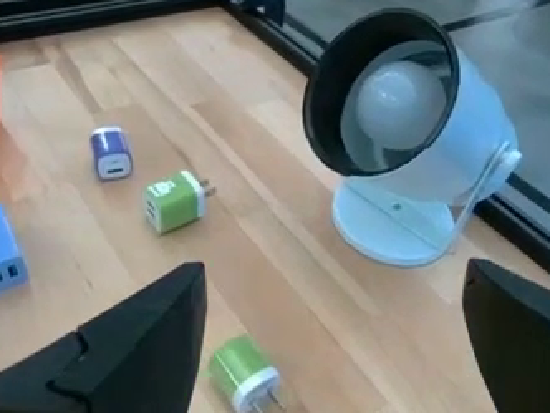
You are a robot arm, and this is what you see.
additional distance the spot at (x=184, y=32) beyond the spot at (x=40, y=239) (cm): 25.4
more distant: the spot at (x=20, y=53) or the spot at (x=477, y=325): spot at (x=20, y=53)
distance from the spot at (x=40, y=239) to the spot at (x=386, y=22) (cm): 29.0
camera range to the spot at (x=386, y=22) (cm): 34.3
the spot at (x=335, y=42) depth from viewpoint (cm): 36.0
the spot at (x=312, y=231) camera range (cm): 44.1
